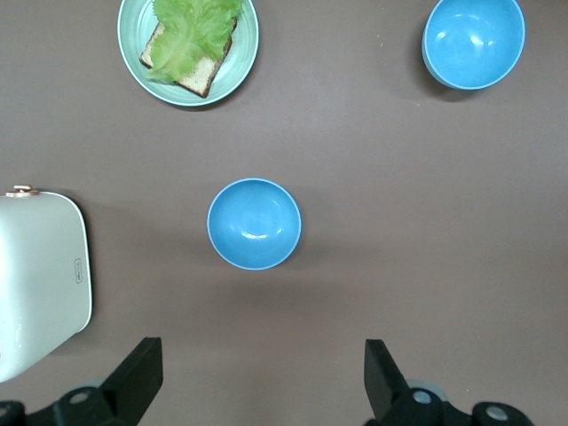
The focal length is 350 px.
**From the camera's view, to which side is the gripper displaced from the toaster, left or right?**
right

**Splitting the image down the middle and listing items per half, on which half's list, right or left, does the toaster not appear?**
right

